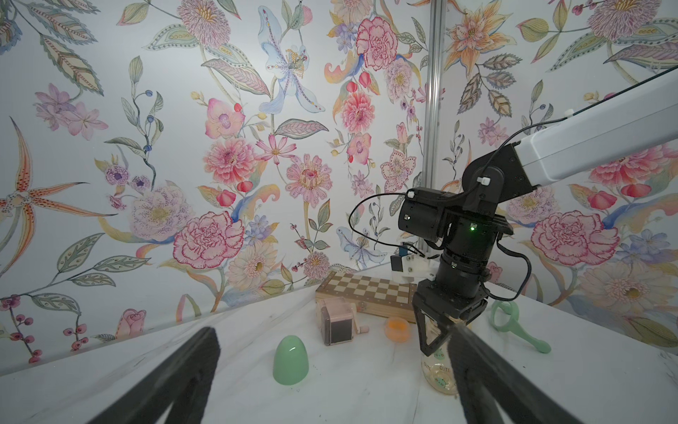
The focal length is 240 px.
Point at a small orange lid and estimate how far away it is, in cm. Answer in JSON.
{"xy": [396, 329], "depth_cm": 47.2}
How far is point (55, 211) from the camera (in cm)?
43.7
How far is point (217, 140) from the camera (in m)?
0.568
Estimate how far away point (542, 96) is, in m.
0.617
